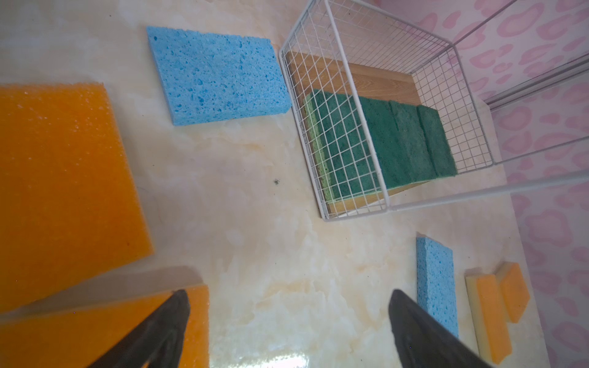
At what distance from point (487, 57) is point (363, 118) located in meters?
0.659

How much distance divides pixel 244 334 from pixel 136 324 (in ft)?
0.263

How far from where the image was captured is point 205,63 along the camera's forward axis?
0.610 feet

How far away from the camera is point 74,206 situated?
4.74 inches

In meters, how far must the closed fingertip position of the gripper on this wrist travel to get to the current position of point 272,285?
0.102

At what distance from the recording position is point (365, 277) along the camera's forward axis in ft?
0.809

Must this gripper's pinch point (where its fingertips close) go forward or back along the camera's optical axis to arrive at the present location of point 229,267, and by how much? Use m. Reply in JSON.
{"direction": "forward", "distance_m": 0.080}

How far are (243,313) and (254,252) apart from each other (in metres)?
0.046

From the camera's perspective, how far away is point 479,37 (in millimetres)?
503

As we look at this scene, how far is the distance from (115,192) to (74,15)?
0.458 feet

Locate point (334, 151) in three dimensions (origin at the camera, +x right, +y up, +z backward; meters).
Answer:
(0.049, 0.031, -0.217)

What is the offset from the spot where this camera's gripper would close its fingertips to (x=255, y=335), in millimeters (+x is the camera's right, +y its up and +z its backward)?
(-25, -68, -78)

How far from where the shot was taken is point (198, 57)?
0.602ft

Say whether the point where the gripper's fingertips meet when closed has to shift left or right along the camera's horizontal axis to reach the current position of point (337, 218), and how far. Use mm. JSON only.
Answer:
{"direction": "right", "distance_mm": 53}

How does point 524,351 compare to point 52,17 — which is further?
point 524,351

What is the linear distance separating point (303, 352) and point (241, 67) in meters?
0.261

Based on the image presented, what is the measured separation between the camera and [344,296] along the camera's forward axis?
22.6 centimetres

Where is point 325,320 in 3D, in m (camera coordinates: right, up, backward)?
(0.038, -0.129, -0.208)

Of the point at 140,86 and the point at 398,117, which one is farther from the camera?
the point at 398,117

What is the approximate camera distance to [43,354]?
10.3 centimetres

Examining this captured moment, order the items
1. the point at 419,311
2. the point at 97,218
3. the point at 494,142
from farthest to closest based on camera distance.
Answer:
the point at 494,142
the point at 97,218
the point at 419,311

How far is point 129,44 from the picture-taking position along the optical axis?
173mm

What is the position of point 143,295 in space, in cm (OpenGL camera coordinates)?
(-9.9, -7.2, -14.3)

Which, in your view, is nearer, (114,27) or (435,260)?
(114,27)

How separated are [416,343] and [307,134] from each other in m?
0.196

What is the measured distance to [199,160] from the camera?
181 millimetres

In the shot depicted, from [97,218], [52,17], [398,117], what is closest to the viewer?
[97,218]
